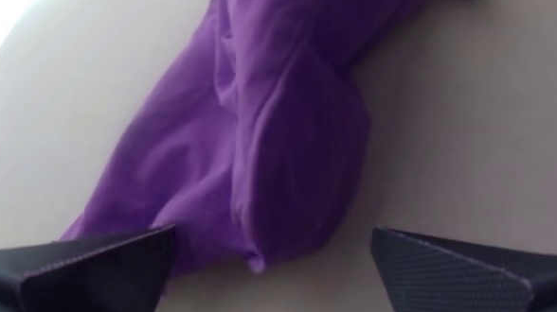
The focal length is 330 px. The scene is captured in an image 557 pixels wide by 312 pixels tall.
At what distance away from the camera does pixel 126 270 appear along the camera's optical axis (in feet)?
0.240

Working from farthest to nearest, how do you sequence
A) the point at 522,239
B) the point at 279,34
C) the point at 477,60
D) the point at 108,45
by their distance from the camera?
the point at 108,45 > the point at 477,60 > the point at 522,239 > the point at 279,34

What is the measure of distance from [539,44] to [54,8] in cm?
51.5

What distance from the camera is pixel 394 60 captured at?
0.722 ft

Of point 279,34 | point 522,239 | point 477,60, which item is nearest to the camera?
point 279,34

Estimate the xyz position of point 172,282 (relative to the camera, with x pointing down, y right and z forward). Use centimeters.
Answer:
(8.4, -7.0, 19.7)

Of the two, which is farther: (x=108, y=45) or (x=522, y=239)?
(x=108, y=45)

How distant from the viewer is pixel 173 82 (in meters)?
0.185

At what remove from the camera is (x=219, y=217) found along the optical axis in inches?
6.18

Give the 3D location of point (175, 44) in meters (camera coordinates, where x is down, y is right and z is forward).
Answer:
(-0.091, -0.084, 0.247)

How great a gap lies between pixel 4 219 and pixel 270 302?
263 millimetres

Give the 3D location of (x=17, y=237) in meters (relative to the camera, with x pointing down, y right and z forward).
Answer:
(0.076, -0.237, 0.221)

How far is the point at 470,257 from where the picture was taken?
0.059 meters

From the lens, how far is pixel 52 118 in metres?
0.247

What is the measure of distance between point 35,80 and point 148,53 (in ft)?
0.475

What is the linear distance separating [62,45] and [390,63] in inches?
12.35

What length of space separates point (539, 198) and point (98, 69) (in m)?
0.374

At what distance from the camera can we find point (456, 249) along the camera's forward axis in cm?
6.7

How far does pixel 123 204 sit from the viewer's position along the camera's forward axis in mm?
171

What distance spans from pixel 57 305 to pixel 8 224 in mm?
282

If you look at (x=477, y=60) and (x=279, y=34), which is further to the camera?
(x=477, y=60)

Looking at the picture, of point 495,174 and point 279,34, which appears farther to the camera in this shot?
point 495,174

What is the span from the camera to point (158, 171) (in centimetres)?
17.5
